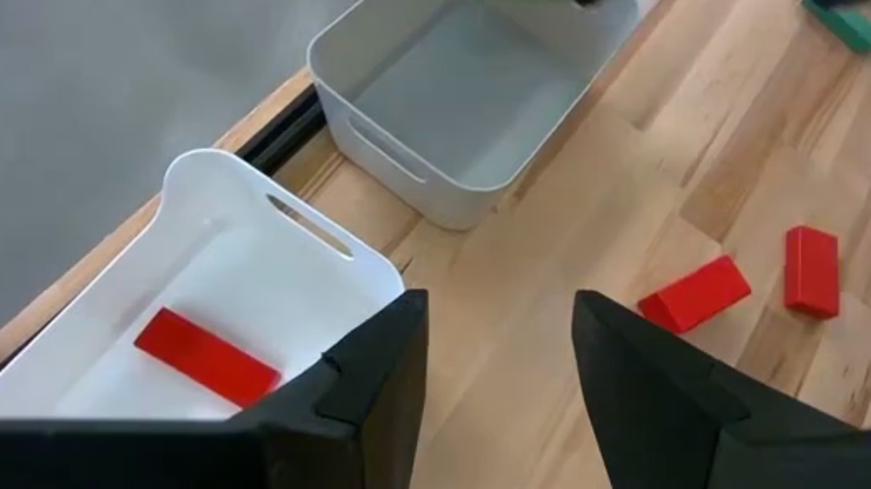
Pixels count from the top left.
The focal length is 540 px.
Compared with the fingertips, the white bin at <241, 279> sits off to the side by 14 cm left.
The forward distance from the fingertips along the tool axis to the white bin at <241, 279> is 20 cm.
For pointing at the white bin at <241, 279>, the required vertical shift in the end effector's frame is down.
